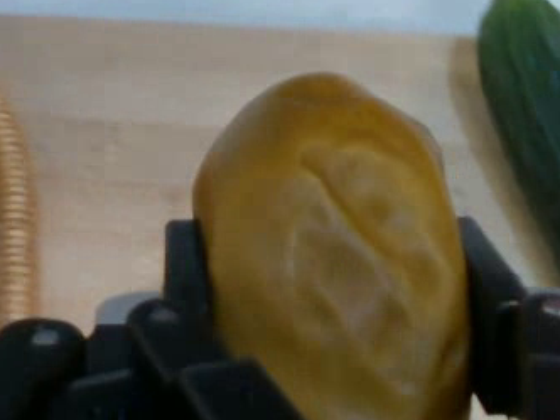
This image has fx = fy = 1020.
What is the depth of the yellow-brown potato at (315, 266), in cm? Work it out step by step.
True size ≈ 3.9 cm
Endpoints: (211, 287), (459, 237)
Size in the image = √((459 - 211)² + (287 - 237)²) = 253 px
Depth = focal length × true size / size in the image = 1020 × 3.9 / 253 = 15.7 cm
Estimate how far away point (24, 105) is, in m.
0.411
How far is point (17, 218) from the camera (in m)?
0.307
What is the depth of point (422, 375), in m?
0.146
